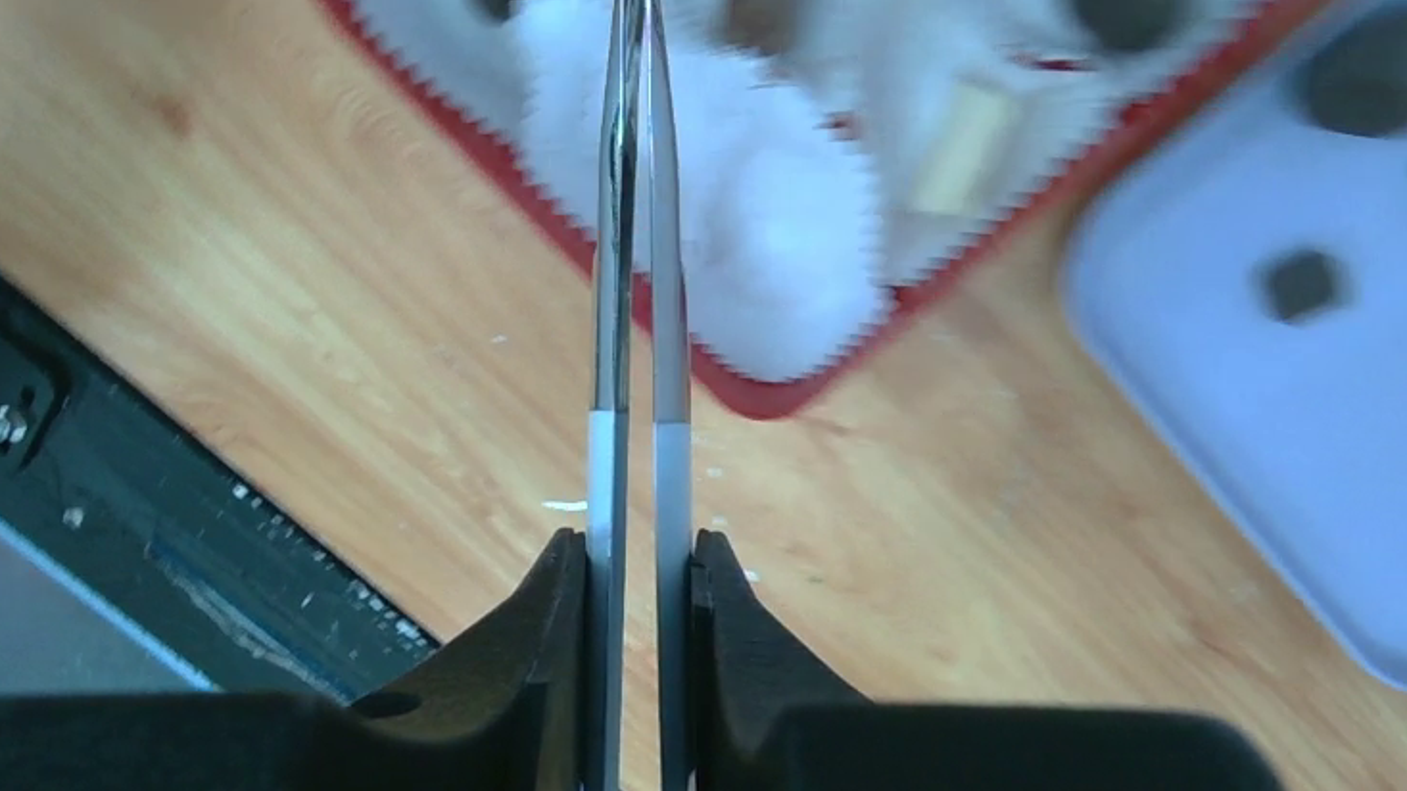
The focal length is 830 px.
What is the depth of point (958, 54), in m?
0.22
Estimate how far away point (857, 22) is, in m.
0.22
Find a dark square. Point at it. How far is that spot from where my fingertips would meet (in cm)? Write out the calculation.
Where the fingertips would meet: pixel (648, 549), depth ≈ 14.9 cm
Dark square: pixel (1304, 283), depth ≈ 23.9 cm
Ahead = object depth - fingertip depth = 23.9 - 14.9 = 9.0 cm
Right of the fingertips ≈ 18.8 cm
Down from the fingertips ≈ -6.6 cm
Total distance = √(ahead² + right² + down²) = √(9.0² + 18.8² + (-6.6)²) = 21.9 cm
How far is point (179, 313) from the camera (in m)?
0.33
